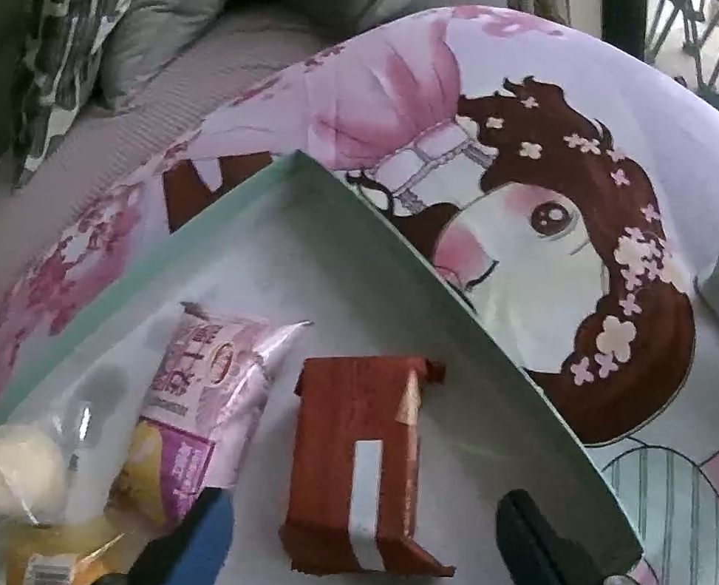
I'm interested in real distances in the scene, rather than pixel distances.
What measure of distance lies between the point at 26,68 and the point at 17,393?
39.0cm

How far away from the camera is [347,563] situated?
12.9cm

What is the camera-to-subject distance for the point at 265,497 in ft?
0.527

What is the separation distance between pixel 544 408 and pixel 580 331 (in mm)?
49

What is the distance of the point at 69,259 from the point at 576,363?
1.152 feet

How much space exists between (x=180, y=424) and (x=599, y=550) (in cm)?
14.8

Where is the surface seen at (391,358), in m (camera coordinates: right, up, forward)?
(0.011, -0.022, 0.150)

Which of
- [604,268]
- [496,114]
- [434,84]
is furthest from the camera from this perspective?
[434,84]

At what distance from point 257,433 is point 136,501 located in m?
0.057

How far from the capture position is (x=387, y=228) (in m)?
0.181

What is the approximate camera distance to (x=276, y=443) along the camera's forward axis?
172 millimetres

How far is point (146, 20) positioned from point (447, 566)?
0.535 m

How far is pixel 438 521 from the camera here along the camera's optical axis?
138mm

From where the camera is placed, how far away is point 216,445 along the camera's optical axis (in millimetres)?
145

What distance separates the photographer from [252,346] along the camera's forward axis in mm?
163

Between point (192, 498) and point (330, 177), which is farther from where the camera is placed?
point (330, 177)

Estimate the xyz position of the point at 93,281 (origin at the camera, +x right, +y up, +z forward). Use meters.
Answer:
(-0.184, 0.015, 0.278)

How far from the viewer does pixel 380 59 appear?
12.32 inches

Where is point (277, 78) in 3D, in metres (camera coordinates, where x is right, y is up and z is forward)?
(-0.066, 0.180, 0.345)

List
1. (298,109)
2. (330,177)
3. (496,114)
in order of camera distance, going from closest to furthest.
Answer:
(330,177), (496,114), (298,109)

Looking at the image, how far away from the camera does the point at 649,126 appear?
20.6cm

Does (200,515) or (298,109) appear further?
(298,109)
